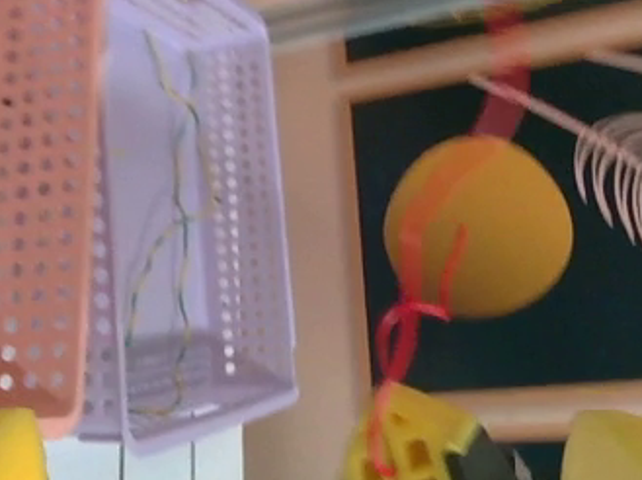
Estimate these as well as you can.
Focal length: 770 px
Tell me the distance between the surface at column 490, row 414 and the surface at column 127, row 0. 19.0 in.
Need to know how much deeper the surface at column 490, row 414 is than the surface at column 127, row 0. 5.3 in.
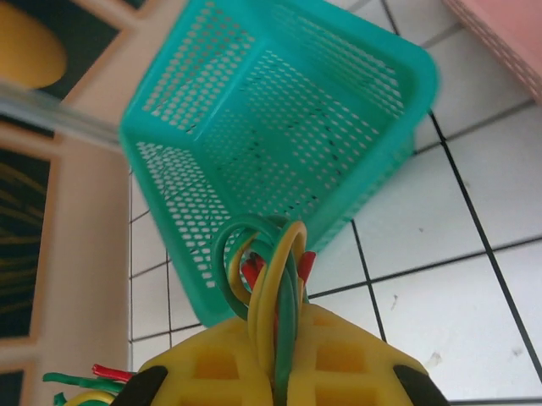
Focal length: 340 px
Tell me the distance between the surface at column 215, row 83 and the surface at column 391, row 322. 15.1 in.
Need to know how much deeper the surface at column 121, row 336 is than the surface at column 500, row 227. 11.2 in.
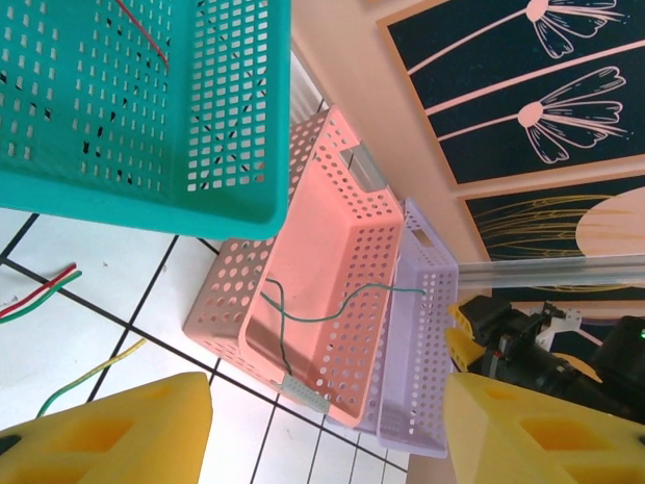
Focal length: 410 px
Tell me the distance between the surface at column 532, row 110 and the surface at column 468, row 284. 17.5 in.
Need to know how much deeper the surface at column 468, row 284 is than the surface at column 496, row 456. 33.1 in.
